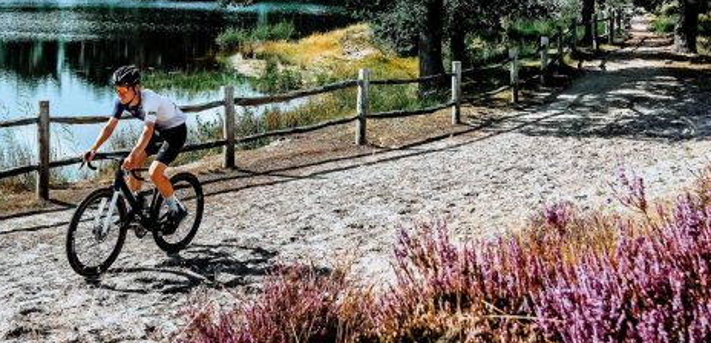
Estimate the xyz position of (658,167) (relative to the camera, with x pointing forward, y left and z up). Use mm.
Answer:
(13411, -5016, 68)

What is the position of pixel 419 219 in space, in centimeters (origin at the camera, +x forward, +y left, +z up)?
(1068, -83, -62)

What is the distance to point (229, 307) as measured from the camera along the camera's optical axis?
752 centimetres

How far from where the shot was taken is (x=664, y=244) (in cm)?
484

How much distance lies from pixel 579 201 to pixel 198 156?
8.56 meters

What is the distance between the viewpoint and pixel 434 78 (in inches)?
805

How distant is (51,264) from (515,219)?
5475 millimetres

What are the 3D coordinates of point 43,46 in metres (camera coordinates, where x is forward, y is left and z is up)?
(48.42, 18.46, 7.44)

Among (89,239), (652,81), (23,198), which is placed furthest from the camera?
(652,81)

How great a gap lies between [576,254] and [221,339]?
7.83 feet

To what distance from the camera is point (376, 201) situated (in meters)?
12.0

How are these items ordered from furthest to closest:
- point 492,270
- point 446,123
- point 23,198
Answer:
point 446,123 > point 23,198 > point 492,270

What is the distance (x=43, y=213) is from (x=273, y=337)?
7.57m

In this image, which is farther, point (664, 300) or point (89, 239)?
point (89, 239)

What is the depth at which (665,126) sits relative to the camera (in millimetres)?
17948

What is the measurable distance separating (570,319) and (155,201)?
19.2 ft

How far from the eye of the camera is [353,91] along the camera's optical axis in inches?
990

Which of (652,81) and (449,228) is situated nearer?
(449,228)

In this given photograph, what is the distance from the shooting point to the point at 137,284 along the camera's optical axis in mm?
8413

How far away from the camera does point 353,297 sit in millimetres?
6032

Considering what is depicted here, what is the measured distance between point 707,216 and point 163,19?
71626mm

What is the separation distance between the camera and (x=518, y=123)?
19.4 meters

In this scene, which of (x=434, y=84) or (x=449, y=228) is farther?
(x=434, y=84)
